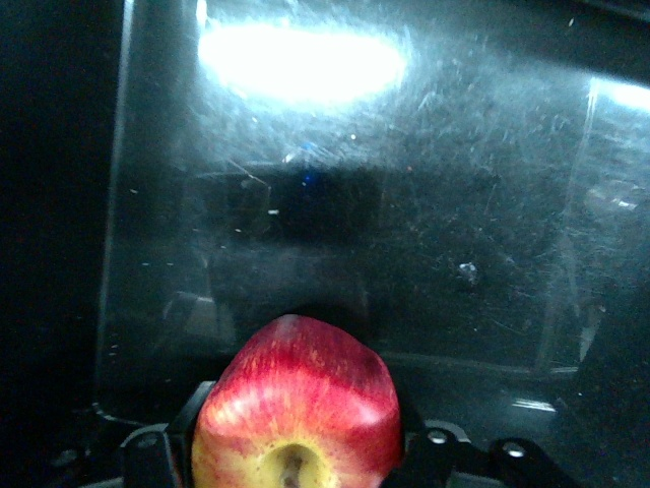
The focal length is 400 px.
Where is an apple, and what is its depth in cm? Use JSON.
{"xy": [301, 412], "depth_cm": 11.8}
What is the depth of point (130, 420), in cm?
18.8
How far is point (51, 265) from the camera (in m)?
0.144
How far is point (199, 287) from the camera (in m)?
0.169
